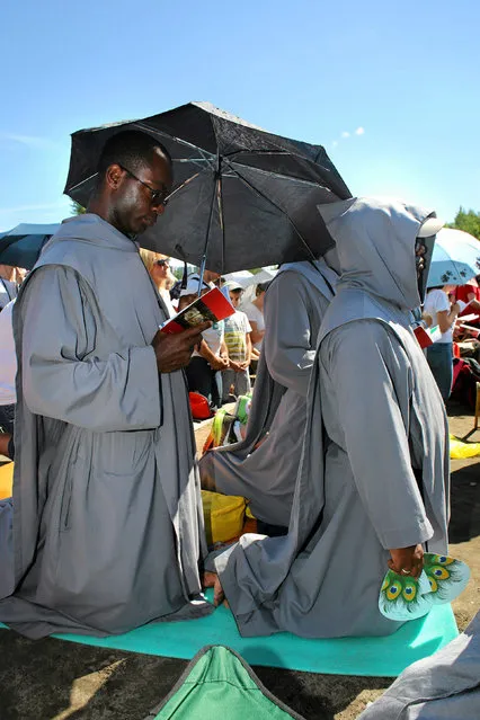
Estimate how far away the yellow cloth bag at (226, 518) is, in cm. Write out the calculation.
Endpoints: (214, 492), (214, 546)
Real size ≈ 33.8 cm
Size in pixels = 546 − 492 = 54 px
Focal length ≈ 620 px
Distance = focal length × real size ÷ size in pixels = 620 × 33.8 ÷ 54 = 388.1 cm
